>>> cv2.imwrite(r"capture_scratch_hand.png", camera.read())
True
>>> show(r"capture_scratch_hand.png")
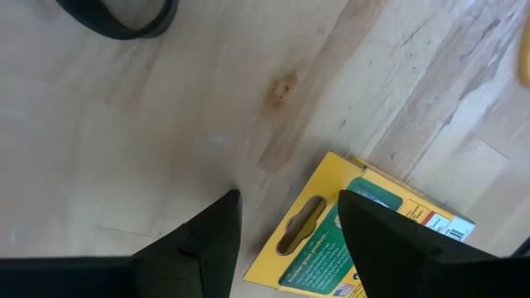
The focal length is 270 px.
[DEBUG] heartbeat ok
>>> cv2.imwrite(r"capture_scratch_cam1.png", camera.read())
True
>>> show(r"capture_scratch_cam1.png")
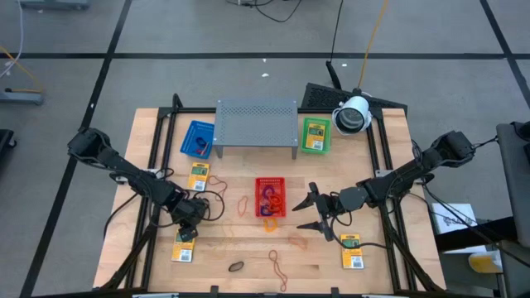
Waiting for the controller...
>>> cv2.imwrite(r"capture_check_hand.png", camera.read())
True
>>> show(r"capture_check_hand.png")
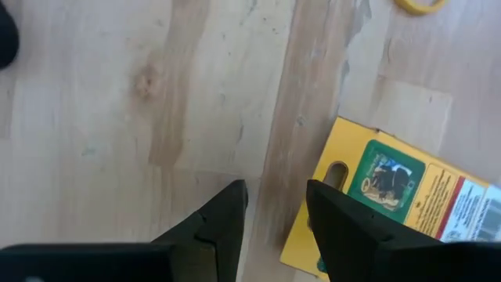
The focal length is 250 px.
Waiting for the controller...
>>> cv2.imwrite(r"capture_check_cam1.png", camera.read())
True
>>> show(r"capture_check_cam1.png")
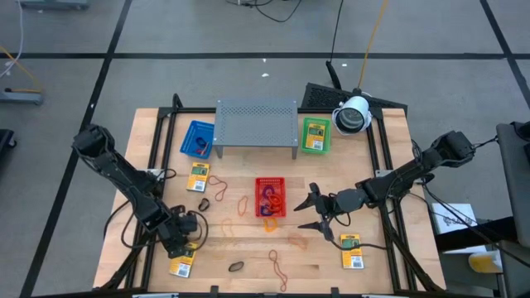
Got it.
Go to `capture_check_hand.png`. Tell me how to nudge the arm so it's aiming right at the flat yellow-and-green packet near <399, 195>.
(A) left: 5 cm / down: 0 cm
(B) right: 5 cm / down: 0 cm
(B) right: 5 cm / down: 0 cm
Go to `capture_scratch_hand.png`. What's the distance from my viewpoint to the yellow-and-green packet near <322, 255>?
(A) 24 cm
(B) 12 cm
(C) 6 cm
(B) 12 cm
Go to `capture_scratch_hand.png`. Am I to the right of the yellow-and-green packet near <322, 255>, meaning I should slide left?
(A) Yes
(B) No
(B) No
